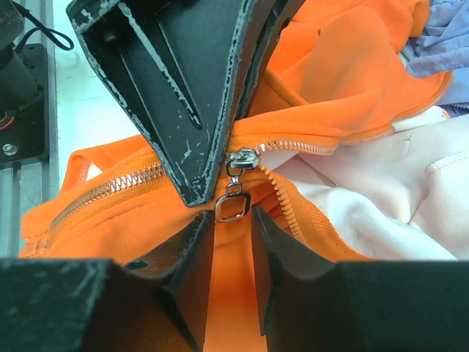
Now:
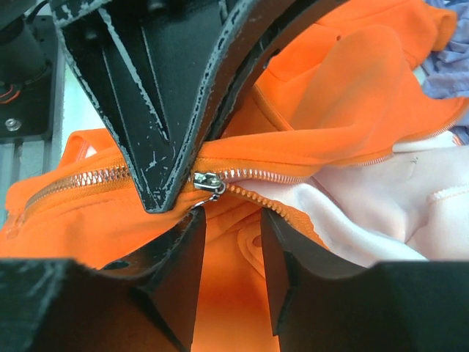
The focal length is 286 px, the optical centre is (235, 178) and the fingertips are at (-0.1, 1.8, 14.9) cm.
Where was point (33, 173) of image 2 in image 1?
[33, 194]
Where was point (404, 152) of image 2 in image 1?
[397, 132]
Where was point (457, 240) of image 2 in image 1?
[460, 208]
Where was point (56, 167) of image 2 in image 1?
[56, 187]
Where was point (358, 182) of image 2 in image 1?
[358, 166]
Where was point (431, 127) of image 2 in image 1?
[420, 102]
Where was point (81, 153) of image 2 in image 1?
[83, 172]
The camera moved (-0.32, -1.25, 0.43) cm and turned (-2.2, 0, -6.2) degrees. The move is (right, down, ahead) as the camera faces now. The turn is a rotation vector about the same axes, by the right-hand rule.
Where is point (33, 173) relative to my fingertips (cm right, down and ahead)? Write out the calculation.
Same point in image 1: (33, 194)
Lens distortion: small
Corrected for the turn = (33, 194) rotated by (2.2, 0, 6.2) degrees = (33, 161)
Shift in y = 161 - 173 = -12 px
Pixels from centre = 161 - 178 = -17 px
Depth = (focal length * move down - pixels from centre * move ahead) / shift = (286 * (-1.25) - (-17) * 0.43) / (-12) = (-357.5 - (-7.31)) / (-12) = -350.19 / (-12) = 29.2 cm
Right of the camera ≈ -20.9 cm
Down from the camera ≈ -0.5 cm
Offset = (right, down, depth) - fingertips = (-20.9, -0.5, 29.2) - (-0.1, 1.8, 14.9) = (-20.8, -2.3, 14.3) cm
Would the fingertips close on that exact spot? no
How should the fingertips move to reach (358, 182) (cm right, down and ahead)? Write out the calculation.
Same point in image 1: (358, 166)
Lens distortion: small
Corrected for the turn = (358, 166) rotated by (2.2, 0, 6.2) degrees = (359, 168)
Shift in y = 168 - 182 = -14 px
Pixels from centre = 168 - 178 = -10 px
Depth = (focal length * move down - pixels from centre * move ahead) / shift = (286 * (-1.25) - (-10) * 0.43) / (-14) = (-357.5 - (-4.3)) / (-14) = -353.2 / (-14) = 25.2 cm
Right of the camera = (x - centre x) * depth / focal length = (358 - 235) * 25.2 / 286 = 10.8 cm
Down from the camera = (y - centre y) * depth / focal length = (182 - 178) * 25.2 / 286 = 0.4 cm
Offset = (right, down, depth) - fingertips = (10.8, 0.4, 25.2) - (-0.1, 1.8, 14.9) = (10.9, -1.4, 10.3) cm
Would the fingertips close on that exact spot? no
